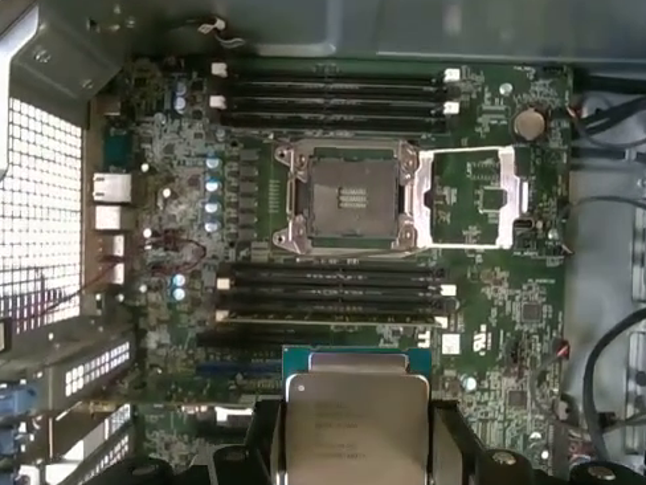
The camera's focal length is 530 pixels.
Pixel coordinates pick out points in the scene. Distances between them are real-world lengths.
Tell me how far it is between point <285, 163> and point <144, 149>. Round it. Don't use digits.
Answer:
Nine centimetres
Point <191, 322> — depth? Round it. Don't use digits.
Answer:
Thirty-five centimetres
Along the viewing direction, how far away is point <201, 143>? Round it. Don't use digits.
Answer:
Thirty-five centimetres
